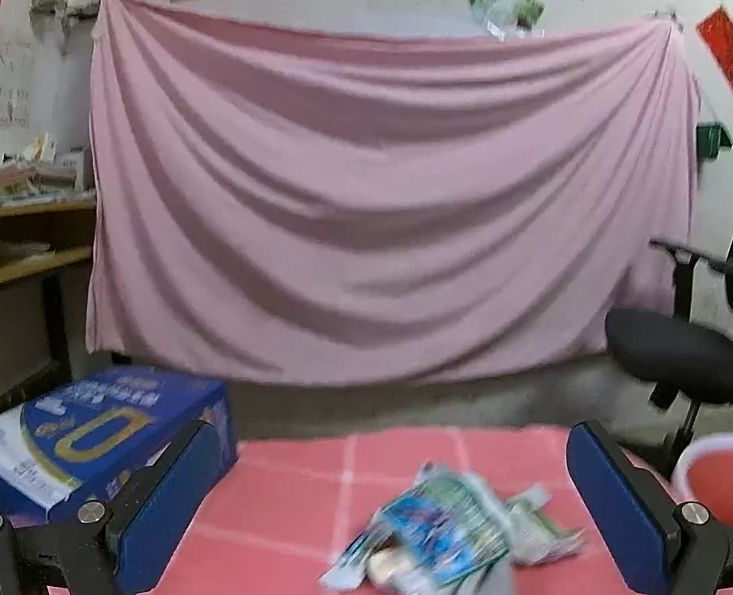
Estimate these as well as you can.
1. So how far away from us is the point at <464, 237> in this picture?
[a] 102 centimeters [b] 48 centimeters
a
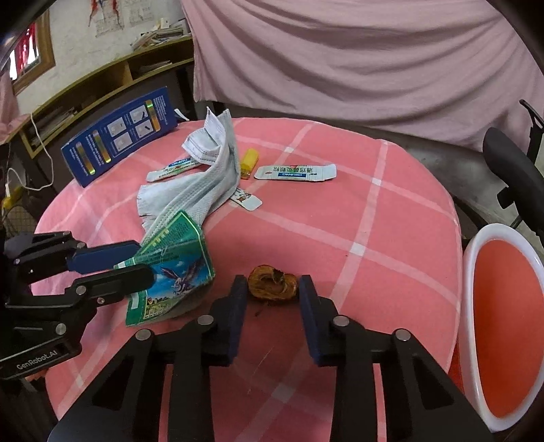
2. So how far away from us is the point at <425, 270> in this picture?
[a] 12 centimeters [b] 35 centimeters [c] 20 centimeters [d] 7 centimeters
a
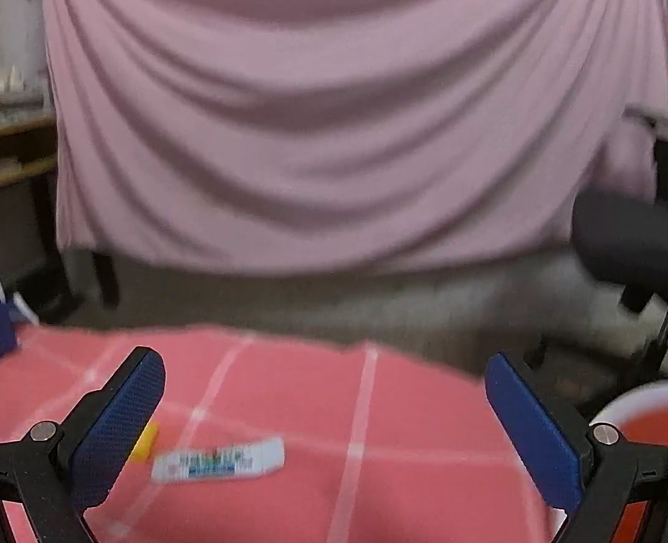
3. So how far away from us is the point at <460, 200> in this picture?
[a] 42 centimeters [b] 182 centimeters [c] 87 centimeters
c
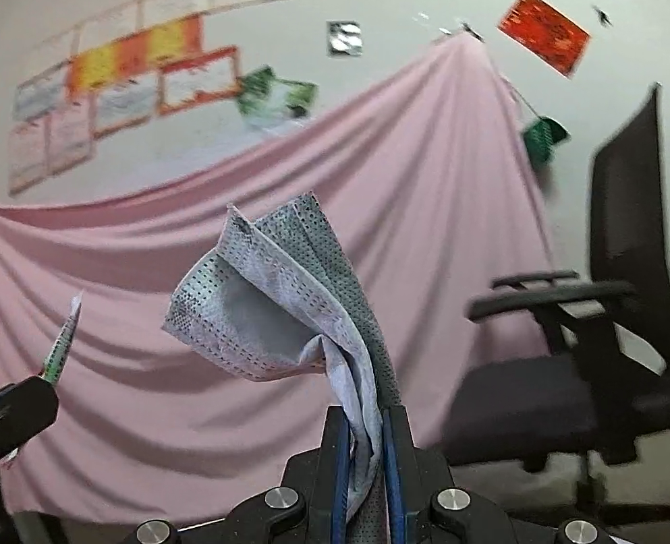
4. So how far away from us is the point at <278, 273> in this picture?
[a] 11 centimeters [b] 20 centimeters
a
